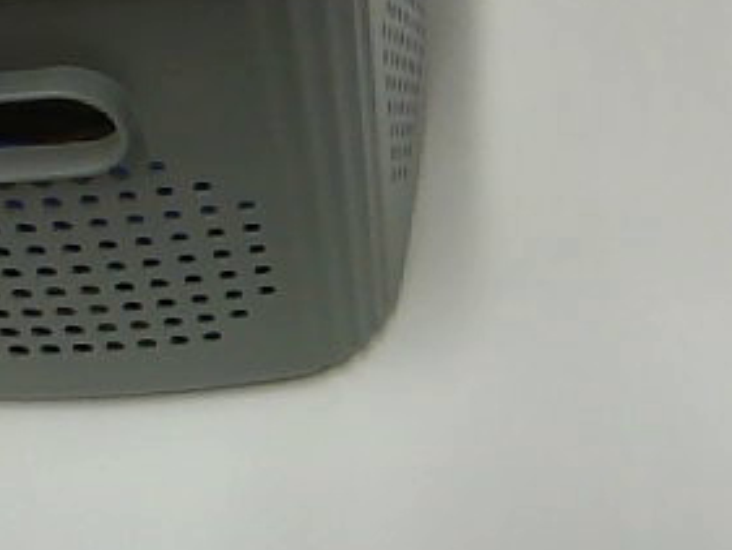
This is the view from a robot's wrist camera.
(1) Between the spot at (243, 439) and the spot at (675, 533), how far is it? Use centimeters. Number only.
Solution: 13.9
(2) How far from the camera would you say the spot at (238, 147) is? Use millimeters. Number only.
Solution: 338
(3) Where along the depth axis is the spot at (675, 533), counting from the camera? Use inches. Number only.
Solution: 15.3
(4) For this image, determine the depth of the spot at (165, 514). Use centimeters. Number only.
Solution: 40.8
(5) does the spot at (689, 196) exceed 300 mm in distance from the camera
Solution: yes
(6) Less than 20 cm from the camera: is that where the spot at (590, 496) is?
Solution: no
